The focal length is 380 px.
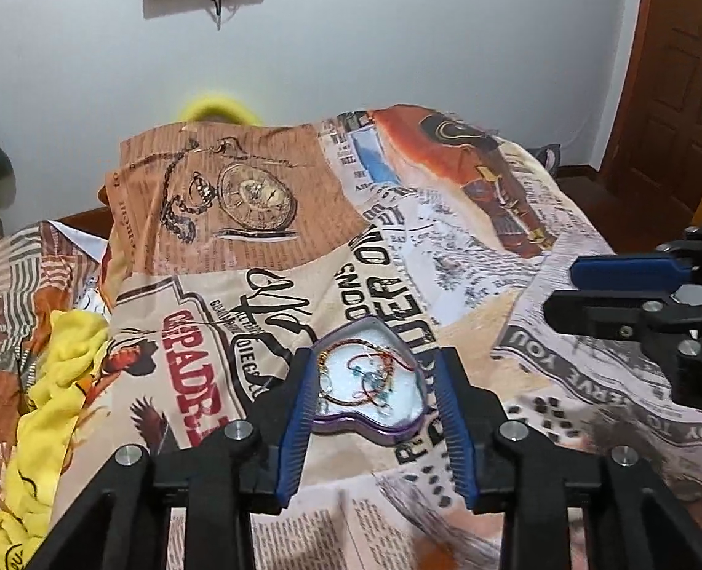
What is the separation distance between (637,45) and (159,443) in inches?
94.04

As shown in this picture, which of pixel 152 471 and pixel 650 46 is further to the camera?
pixel 650 46

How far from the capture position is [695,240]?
113 mm

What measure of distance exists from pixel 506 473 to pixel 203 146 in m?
0.599

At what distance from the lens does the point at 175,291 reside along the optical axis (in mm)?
450

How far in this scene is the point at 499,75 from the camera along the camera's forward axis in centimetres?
140.4

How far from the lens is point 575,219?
53.2cm

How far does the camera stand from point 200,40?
1013 millimetres

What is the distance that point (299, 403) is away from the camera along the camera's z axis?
0.317 ft

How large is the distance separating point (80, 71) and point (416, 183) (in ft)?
4.077

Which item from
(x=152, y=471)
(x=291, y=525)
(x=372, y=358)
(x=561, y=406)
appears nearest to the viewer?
(x=152, y=471)

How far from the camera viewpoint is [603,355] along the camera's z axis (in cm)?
27.9

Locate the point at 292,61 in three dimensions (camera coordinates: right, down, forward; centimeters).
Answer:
(-22.2, -79.0, 116.9)

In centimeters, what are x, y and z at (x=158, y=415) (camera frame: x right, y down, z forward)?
(-14.9, 10.2, 25.2)

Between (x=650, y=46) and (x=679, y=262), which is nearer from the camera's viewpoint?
(x=679, y=262)

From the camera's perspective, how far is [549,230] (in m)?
0.506

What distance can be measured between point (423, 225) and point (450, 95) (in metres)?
1.255

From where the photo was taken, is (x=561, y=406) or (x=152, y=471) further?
(x=561, y=406)

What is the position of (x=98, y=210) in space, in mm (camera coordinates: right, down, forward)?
(-576, -157, 703)

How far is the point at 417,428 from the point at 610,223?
1903 millimetres

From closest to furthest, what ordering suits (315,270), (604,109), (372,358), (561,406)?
(561,406) → (372,358) → (315,270) → (604,109)

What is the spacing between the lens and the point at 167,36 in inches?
37.79

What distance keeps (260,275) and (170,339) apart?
0.187 meters
